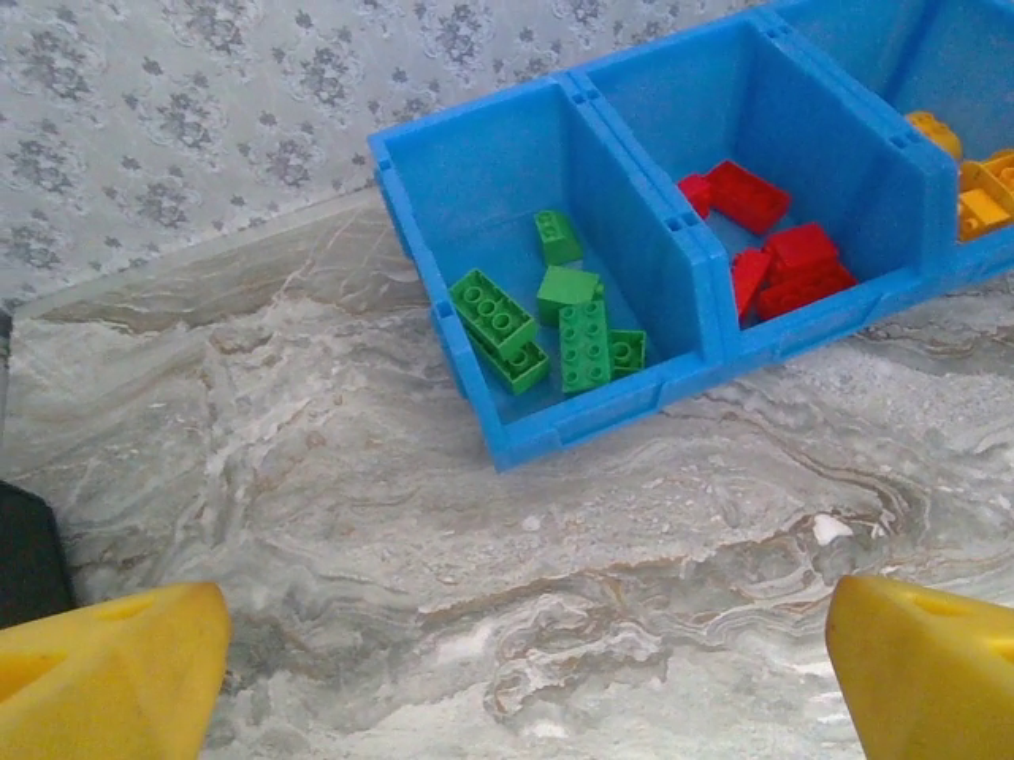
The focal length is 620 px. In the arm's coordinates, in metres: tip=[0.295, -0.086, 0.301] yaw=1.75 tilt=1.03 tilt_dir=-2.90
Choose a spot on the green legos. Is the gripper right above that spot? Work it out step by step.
Green legos: at (547, 317)
Spot straight below the gripper: (582, 740)
Offset right in the picture ≈ -0.010 m
Offset up in the picture ≈ 0.269 m
Picture right, in the arm's axes = (cos(yaw), sin(yaw)) = (cos(1.75), sin(1.75)) = (-0.178, 0.984)
Picture up, in the arm's axes = (-sin(yaw), cos(yaw)) = (-0.984, -0.178)
Move = offset right × picture right + offset up × picture up = -0.010 × (-0.178, 0.984) + 0.269 × (-0.984, -0.178) = (-0.263, -0.058) m
New position = tip + move = (0.295, -0.086) + (-0.263, -0.058) = (0.032, -0.144) m
Distance to move = √((-0.263)² + (-0.058)²) = 0.269 m
Lined up (within 0.02 m)? 0.269 ≥ 0.02, so no
